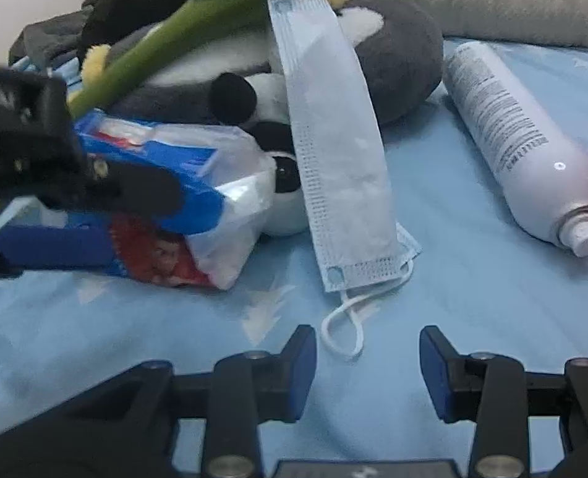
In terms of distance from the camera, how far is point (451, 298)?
227 millimetres

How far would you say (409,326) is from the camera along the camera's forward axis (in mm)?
219

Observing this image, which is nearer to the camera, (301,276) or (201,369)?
(201,369)

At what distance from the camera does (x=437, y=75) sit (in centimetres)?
33.7

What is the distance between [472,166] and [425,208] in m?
0.060

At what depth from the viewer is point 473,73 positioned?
0.325 m

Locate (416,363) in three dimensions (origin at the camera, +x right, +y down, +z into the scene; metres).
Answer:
(0.055, 0.058, 0.202)

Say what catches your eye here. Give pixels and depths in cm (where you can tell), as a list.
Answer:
- plush (396,48): 31.2 cm
- white spray bottle (519,140): 24.9 cm
- blue face mask (347,152): 24.6 cm
- pack (187,189)

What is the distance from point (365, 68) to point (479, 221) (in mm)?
135

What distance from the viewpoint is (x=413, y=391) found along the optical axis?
0.624 ft

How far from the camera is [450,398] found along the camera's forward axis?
0.294ft

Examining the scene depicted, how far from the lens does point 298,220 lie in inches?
10.52

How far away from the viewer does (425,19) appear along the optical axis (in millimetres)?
331

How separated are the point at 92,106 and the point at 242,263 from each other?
0.169 meters

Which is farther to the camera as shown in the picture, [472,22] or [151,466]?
[472,22]

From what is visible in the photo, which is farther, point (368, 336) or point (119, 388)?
point (368, 336)

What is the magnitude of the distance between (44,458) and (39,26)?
1.128 meters

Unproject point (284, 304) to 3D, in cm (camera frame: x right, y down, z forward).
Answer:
(-0.5, 3.4, 24.2)
